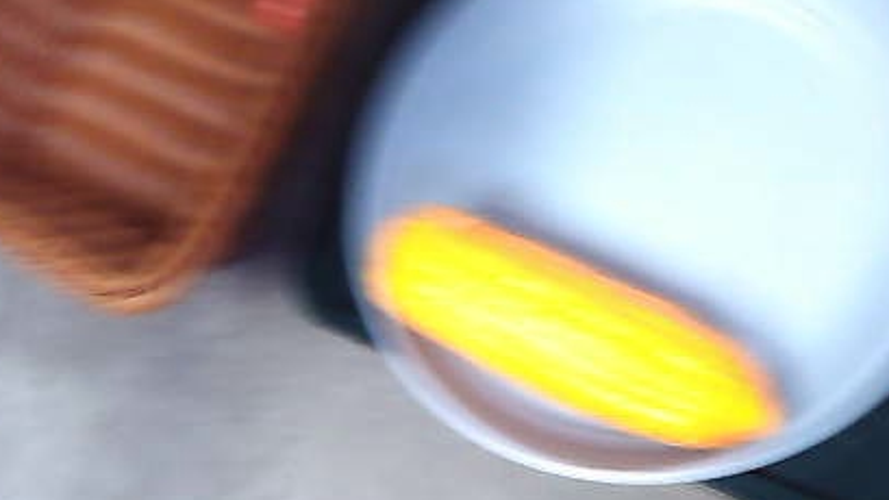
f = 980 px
If one arm comes in from the left edge of the photo and another from the right, which arm is farther from the wicker basket located at 103,105, right or left?
right
Would the corn get closer to the centre if the camera's view shifted left?
no
